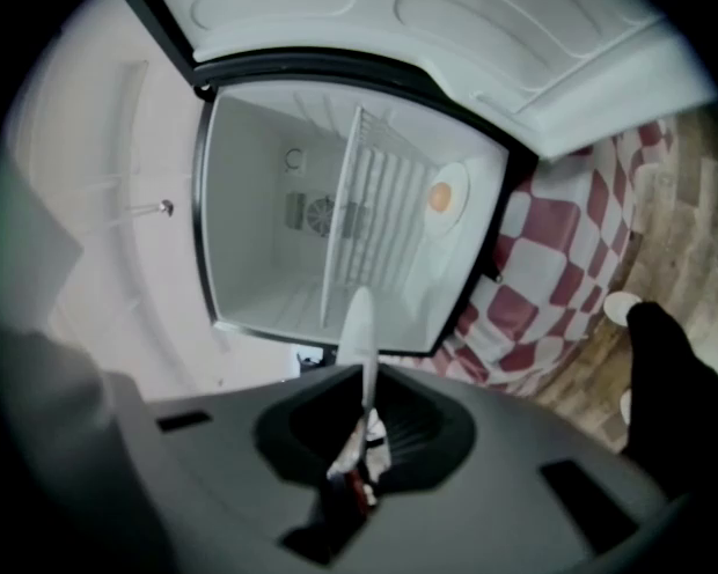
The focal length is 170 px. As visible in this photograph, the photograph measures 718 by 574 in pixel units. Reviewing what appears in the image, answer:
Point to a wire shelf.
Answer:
(381,207)

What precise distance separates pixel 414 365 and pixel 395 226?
1.248 ft

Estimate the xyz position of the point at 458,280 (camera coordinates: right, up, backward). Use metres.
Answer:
(0.165, 0.010, -0.266)

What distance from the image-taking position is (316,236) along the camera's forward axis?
0.41m

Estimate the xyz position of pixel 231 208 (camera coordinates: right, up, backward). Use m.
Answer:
(-0.216, 0.129, -0.241)

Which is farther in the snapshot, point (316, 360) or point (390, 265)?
point (316, 360)

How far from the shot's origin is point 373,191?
372 millimetres

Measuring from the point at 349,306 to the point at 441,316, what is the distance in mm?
197

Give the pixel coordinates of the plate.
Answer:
(359, 330)

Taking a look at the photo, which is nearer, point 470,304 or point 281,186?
point 470,304

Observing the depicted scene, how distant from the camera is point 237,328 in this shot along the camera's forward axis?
28.3 cm

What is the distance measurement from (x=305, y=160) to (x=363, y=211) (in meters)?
0.18

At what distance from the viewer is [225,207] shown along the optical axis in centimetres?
22.7

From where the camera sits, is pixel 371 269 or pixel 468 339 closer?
pixel 468 339

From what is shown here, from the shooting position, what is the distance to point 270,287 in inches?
15.17

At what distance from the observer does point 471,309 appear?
0.921 feet

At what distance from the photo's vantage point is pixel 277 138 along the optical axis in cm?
28.3

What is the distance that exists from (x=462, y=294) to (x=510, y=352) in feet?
0.40

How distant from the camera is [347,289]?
0.46 meters
